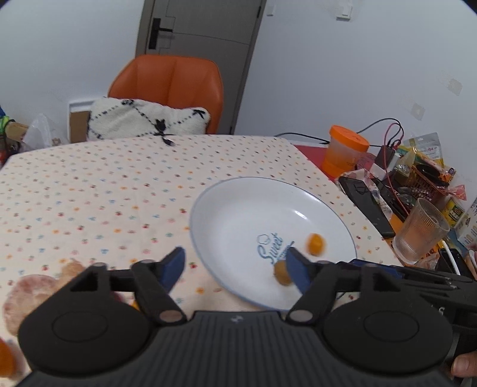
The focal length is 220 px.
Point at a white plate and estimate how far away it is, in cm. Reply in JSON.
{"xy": [238, 214], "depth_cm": 29.9}
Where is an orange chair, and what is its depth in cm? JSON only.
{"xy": [167, 89], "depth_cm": 80.4}
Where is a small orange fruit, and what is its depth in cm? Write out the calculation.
Pixel: (315, 244)
Edges: (312, 255), (319, 234)
Size in the image = √((319 - 312)² + (255 - 234)²) = 22 px
Actual size ≈ 2.8 cm
Distance = focal length × actual size / size in the image = 220 × 2.8 / 22 = 28.0 cm
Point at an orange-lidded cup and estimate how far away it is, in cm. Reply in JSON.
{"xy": [342, 152], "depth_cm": 44.8}
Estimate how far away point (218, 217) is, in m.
0.278
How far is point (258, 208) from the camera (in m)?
0.315
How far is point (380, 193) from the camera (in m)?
0.492
